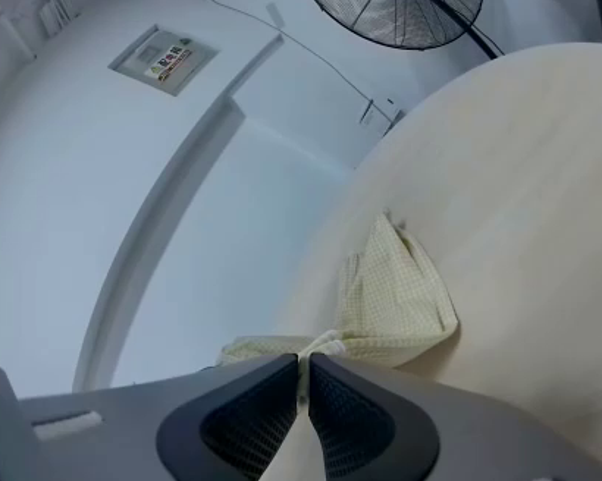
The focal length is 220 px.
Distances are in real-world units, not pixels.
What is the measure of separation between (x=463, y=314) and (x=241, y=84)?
1.462 meters

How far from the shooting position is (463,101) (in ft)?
1.064

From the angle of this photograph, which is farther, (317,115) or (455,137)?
(317,115)

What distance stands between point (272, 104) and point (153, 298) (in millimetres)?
1247

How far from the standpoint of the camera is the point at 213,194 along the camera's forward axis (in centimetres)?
114.0

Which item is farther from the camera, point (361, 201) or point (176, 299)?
point (176, 299)

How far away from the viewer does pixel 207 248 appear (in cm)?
110.6

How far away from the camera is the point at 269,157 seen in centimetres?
125.1

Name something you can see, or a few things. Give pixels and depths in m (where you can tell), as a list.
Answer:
- worktop (601, 260)
- pants (394, 291): 0.247 m

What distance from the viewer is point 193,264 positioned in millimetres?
1074

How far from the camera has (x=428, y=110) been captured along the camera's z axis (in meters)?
0.442

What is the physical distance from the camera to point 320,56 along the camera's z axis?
1.233 meters

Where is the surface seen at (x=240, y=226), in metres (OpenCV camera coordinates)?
(-0.325, -0.076, 1.165)

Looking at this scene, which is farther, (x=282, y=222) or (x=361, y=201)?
(x=282, y=222)

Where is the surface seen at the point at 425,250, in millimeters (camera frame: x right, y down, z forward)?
(165, 12, 271)

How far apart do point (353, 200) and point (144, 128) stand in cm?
106.6

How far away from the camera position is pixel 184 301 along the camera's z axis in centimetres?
104.0

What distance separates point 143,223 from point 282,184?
2.535ft
